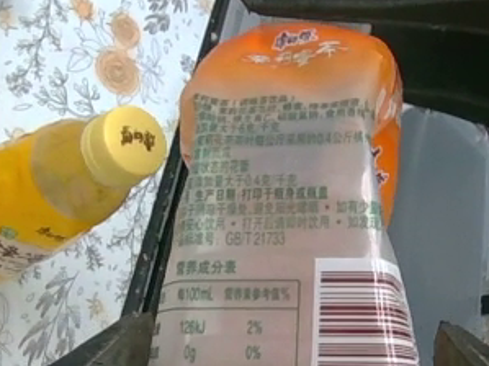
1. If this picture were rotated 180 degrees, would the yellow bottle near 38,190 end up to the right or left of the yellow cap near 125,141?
right
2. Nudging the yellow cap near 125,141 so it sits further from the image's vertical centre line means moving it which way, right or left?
left
